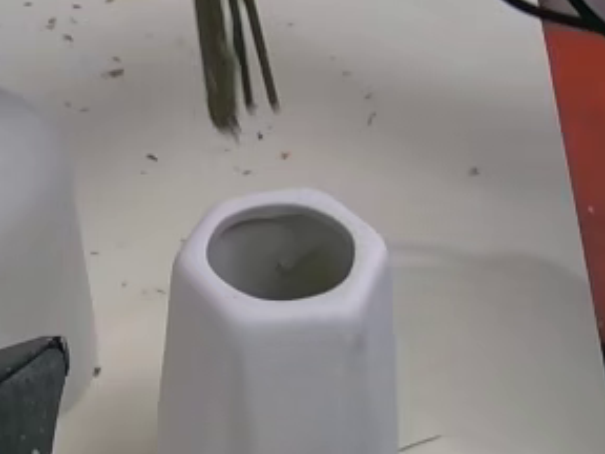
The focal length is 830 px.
[request] How far into the scene is the cone vase at <280, 425>, counting from the camera?
A. 350mm
B. 237mm
C. 161mm
D. 109mm
[reply] C
[request] Depth estimate for the spot at <427, 194>, please.
A. 406mm
B. 221mm
[reply] A
[request] depth of the spot at <480, 137>
A. 306mm
B. 210mm
C. 144mm
D. 446mm
[reply] D
